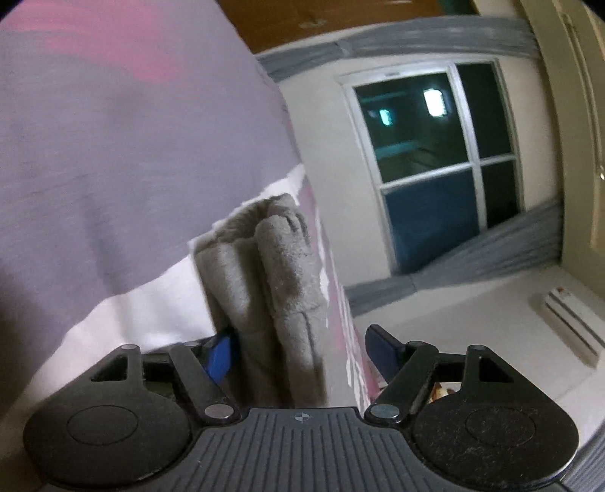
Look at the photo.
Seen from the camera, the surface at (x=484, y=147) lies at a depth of 6.0 feet.
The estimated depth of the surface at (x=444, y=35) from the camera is 4.3 feet.
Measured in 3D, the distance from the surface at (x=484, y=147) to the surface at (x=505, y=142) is 0.8 feet.
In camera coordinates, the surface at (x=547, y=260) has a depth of 6.6 feet.
